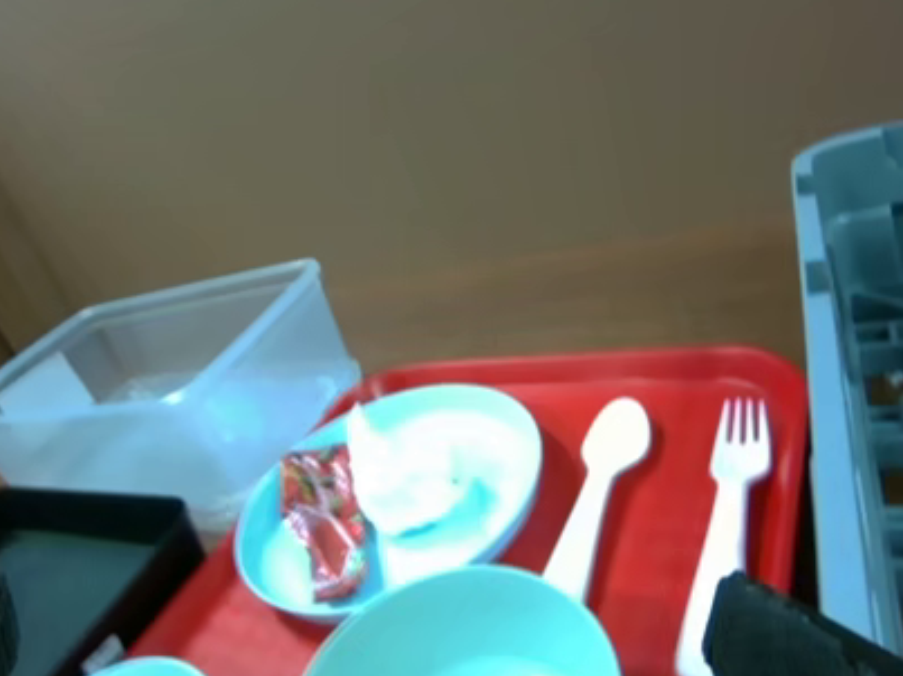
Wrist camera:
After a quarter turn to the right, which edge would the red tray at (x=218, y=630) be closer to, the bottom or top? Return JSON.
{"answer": "top"}

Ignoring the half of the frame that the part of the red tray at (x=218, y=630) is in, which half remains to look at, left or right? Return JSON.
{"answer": "right"}

